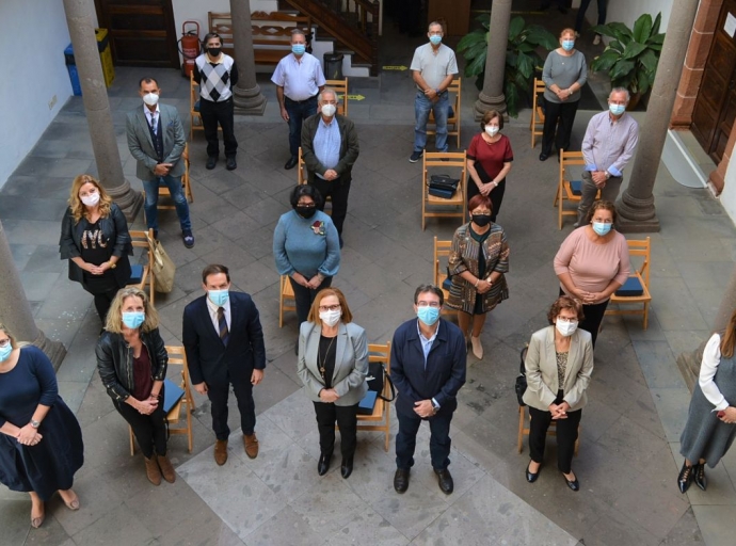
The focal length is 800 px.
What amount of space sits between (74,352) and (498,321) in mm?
4077

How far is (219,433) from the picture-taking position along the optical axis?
20.5 feet

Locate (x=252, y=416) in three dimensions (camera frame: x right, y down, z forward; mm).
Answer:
(-914, 1133, 6277)

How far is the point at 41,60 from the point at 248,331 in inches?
286

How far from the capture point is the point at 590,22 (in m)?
14.9

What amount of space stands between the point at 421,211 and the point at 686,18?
3.46 metres

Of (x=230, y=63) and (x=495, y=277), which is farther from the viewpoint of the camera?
(x=230, y=63)

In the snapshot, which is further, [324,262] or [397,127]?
[397,127]

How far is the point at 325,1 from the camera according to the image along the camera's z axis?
41.5ft

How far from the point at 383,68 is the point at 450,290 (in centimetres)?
712

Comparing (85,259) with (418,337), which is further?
(85,259)

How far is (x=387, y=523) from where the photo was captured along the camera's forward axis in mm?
5902

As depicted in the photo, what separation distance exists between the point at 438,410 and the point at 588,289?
77.2 inches

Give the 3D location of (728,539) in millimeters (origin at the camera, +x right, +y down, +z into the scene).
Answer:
(2642, 1953, 5836)

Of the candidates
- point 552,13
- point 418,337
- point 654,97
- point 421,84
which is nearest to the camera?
point 418,337

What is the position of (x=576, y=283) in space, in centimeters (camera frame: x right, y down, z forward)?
(178, 9, 677)

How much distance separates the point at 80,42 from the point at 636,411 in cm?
655

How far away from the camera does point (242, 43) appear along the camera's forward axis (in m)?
11.0

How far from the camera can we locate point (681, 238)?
913cm

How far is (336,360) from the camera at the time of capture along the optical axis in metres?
5.54

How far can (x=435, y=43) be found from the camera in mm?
9828

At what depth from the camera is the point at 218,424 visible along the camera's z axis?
6.20m

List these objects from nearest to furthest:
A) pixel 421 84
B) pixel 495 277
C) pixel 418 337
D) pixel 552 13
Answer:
pixel 418 337
pixel 495 277
pixel 421 84
pixel 552 13
